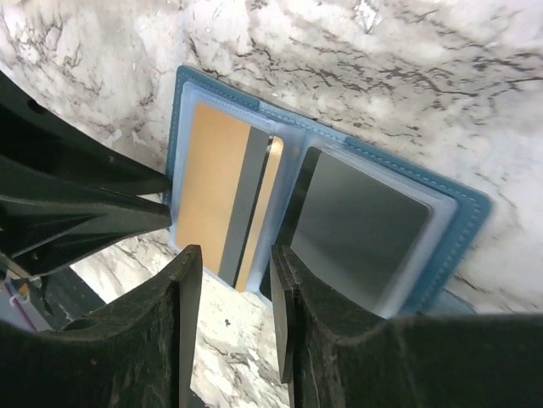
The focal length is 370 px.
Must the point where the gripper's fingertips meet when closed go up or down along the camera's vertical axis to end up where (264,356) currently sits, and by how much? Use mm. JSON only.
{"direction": "down", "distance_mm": 73}

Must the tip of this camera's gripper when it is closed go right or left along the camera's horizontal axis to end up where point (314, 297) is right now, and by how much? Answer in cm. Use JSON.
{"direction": "right", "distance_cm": 2.4}

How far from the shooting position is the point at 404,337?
3.5cm

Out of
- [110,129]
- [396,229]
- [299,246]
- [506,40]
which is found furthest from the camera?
[110,129]

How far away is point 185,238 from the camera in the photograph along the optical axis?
0.688ft

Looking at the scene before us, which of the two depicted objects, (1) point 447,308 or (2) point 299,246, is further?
(2) point 299,246

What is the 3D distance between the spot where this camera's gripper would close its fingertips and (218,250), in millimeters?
50

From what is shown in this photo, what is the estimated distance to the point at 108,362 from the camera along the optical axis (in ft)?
0.17

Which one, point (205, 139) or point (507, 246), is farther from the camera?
point (205, 139)

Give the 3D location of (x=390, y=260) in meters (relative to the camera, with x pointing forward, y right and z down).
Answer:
(0.147, 0.047, 0.022)

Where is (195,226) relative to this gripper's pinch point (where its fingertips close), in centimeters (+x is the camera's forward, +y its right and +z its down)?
(5.3, -2.8, -0.7)

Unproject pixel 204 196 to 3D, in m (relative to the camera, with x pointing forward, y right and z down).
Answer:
(0.191, -0.036, -0.004)

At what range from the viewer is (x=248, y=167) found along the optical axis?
168 mm

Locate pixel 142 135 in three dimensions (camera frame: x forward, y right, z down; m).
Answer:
(0.230, -0.082, -0.043)

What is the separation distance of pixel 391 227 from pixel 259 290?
3.40 inches

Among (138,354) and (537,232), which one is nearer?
(138,354)

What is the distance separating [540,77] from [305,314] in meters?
0.10

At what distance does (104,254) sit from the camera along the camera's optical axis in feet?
1.00

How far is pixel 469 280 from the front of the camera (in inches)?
5.53

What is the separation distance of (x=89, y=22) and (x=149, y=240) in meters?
0.15

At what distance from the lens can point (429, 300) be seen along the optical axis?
0.15 meters

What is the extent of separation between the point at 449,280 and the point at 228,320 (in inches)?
5.37

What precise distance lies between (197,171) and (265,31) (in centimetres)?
7.4

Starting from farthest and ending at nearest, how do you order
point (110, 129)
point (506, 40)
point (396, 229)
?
point (110, 129) → point (396, 229) → point (506, 40)

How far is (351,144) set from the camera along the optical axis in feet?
0.50

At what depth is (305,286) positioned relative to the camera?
97 millimetres

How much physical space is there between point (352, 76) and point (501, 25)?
4.9 cm
